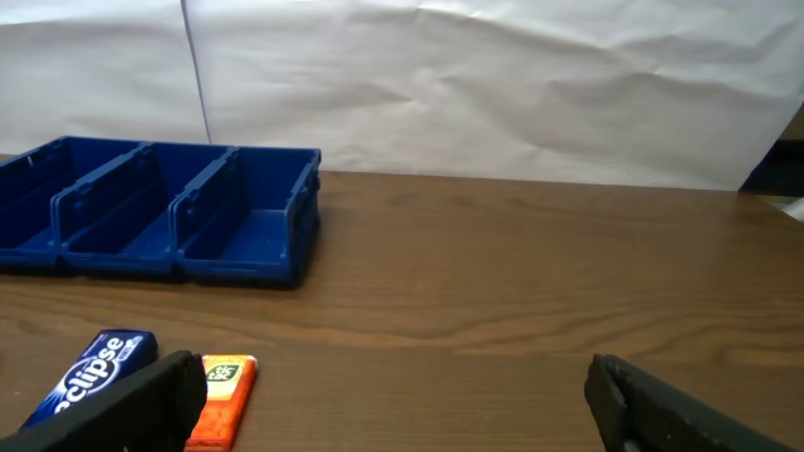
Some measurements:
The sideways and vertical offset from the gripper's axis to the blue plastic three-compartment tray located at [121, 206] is 29 centimetres left and 10 centimetres down.
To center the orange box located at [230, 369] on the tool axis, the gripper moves 12 centimetres left and 14 centimetres down.
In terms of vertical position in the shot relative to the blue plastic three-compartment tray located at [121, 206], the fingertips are further down.
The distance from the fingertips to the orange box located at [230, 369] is 23 centimetres.
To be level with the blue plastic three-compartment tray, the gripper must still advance 30 centimetres.
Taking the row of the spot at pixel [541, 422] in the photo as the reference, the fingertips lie above it.
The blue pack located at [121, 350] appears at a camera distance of 28 centimetres.
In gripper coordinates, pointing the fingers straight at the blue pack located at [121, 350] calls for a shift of 19 centimetres left and 13 centimetres down.
